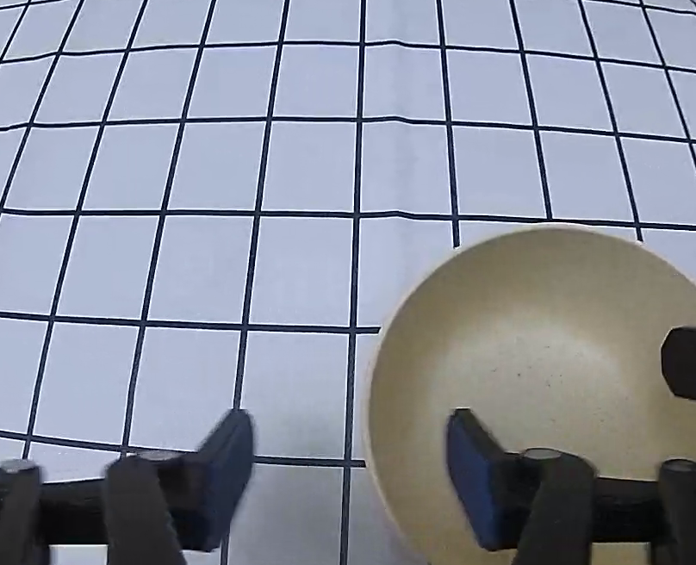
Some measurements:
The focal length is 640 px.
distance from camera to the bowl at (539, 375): 200 mm.
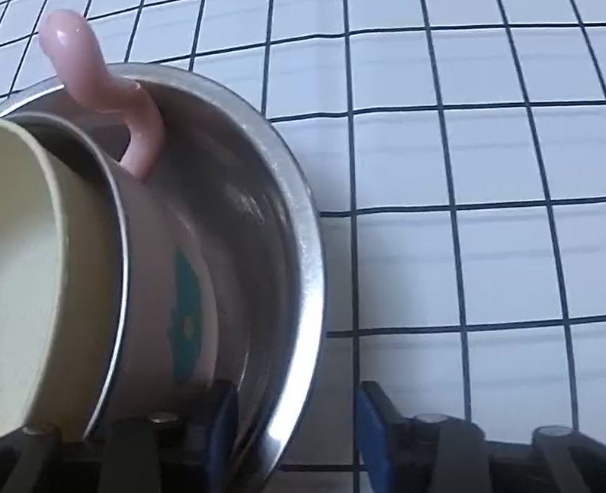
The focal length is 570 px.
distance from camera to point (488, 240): 205 mm.
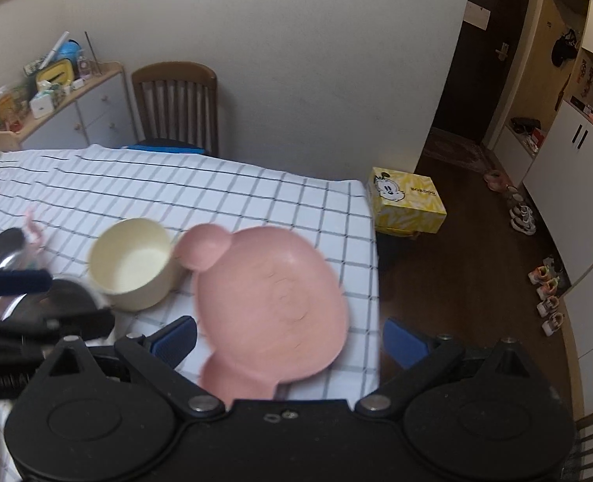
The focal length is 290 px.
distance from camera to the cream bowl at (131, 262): 347 mm.
